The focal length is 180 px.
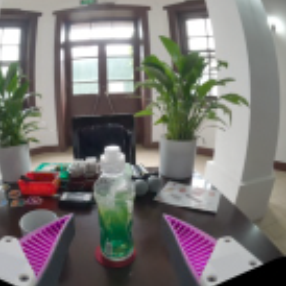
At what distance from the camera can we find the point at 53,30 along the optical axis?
2669 millimetres

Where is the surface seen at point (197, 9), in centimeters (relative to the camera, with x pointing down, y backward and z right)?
(-252.0, -264.5, 115.4)

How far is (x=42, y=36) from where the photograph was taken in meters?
2.659

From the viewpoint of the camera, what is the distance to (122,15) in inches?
115.95

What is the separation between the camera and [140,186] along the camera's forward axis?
567mm

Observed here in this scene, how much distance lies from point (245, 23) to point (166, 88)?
35.19 inches

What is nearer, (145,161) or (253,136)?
(253,136)

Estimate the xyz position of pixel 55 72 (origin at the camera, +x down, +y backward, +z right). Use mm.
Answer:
(-1332, -2905, -1575)

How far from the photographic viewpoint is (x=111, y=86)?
11.241 ft

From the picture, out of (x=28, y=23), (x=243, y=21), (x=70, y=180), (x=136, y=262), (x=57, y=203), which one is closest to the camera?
(x=136, y=262)

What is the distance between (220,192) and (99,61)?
3.362m

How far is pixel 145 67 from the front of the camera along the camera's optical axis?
626 mm

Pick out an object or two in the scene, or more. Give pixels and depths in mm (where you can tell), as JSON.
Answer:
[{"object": "small red coaster", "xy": [115, 262], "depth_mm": 290}, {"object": "clear plastic bottle", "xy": [115, 205]}, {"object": "dark round table", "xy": [90, 280], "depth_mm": 258}, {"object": "flat box", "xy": [190, 195], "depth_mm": 591}]

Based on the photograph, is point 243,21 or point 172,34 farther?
point 172,34

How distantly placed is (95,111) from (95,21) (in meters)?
1.902

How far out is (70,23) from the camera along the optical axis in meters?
2.905

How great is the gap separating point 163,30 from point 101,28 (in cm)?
123.6

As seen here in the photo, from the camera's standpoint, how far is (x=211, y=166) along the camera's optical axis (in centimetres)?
150.1
